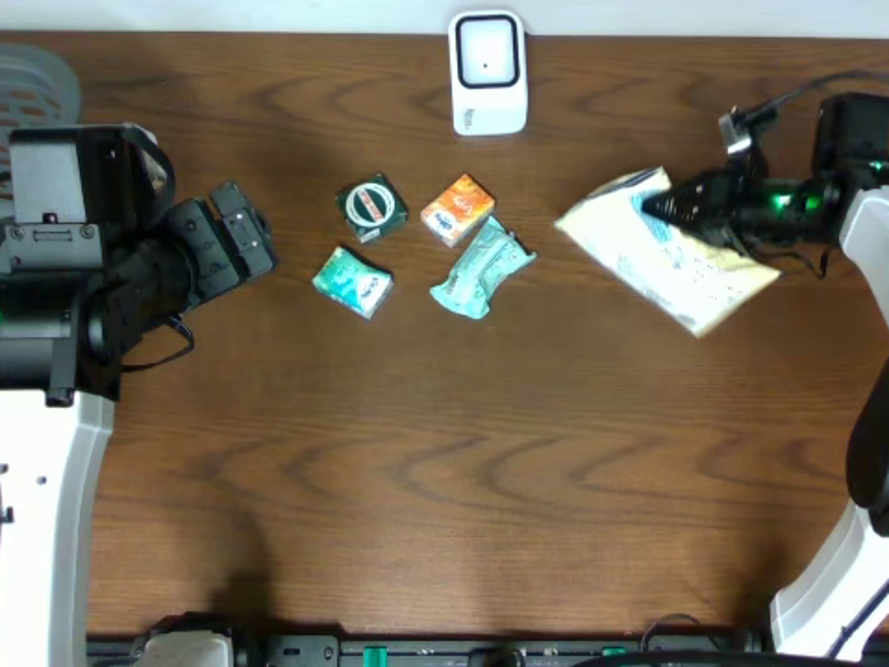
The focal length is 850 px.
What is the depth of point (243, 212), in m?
0.59
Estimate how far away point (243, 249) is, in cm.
59.3
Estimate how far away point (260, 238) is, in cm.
58.9
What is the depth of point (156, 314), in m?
0.54
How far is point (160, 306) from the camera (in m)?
0.53
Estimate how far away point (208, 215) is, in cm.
57.0
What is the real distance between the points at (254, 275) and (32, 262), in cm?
16.5
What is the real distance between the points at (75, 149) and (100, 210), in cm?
4.1
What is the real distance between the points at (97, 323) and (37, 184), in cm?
9.0
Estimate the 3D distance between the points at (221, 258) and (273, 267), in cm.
3.7
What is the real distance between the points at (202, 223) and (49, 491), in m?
0.23
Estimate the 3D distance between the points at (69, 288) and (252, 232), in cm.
18.5
